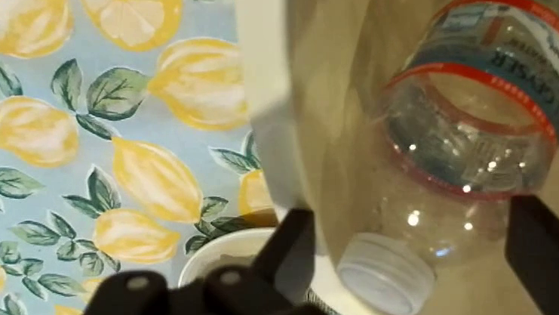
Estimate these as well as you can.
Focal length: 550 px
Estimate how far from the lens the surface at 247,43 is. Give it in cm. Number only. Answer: 14.0
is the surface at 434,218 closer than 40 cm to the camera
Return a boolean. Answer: True
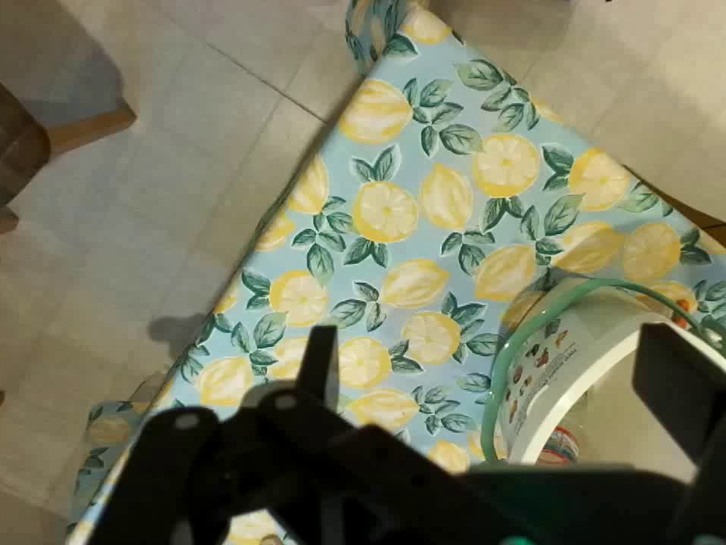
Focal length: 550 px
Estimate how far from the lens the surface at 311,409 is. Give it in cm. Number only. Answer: 11.2
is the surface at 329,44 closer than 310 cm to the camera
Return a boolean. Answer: True
